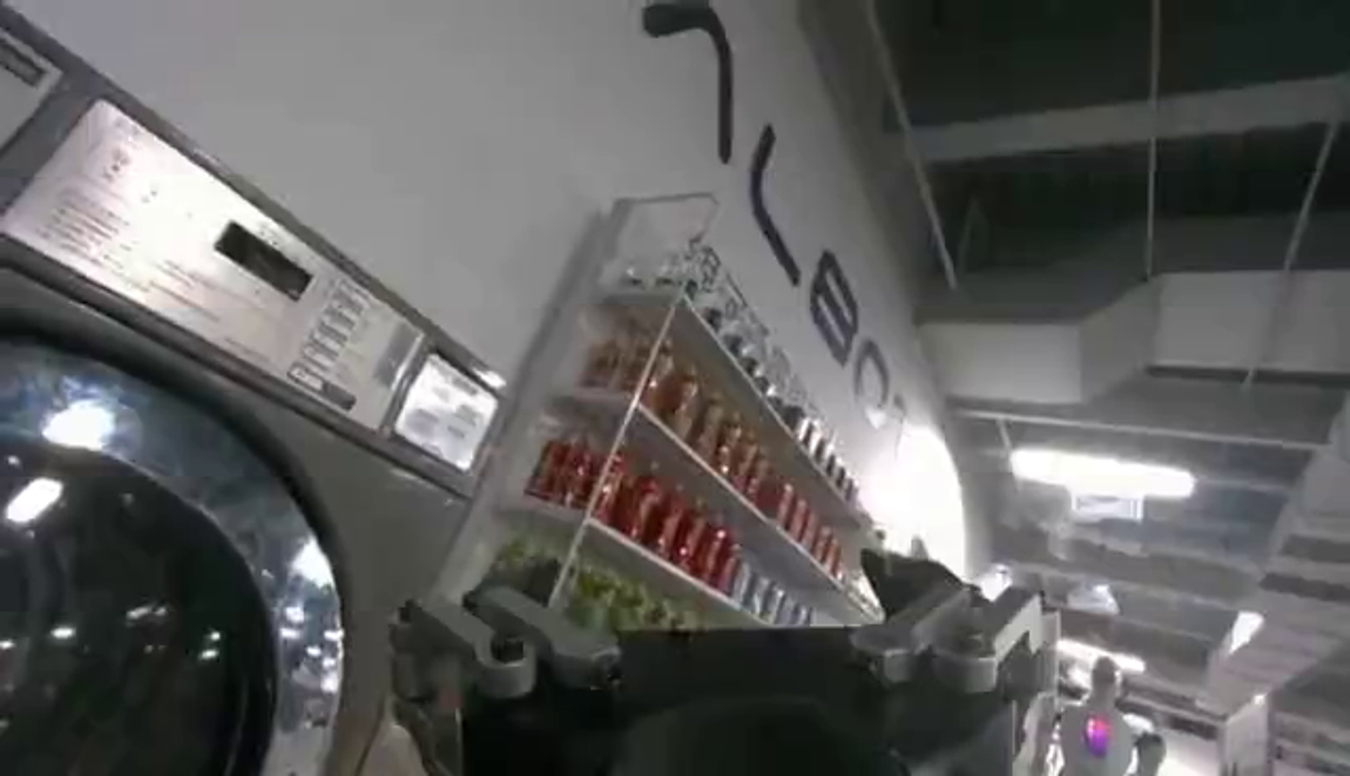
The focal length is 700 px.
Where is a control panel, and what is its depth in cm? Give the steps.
Location: (235, 262)
Opposite edges: (186, 329), (252, 207)
Size in the image = sqrt((252 - 186)^2 + (329 - 207)^2) = 139 px
Physical size ≈ 10.7 cm
Depth = focal length * physical size / size in the image = 700 * 10.7 / 139 = 53.9 cm
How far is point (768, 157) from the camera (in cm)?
310.3
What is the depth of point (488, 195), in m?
1.838
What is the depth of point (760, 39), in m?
2.971
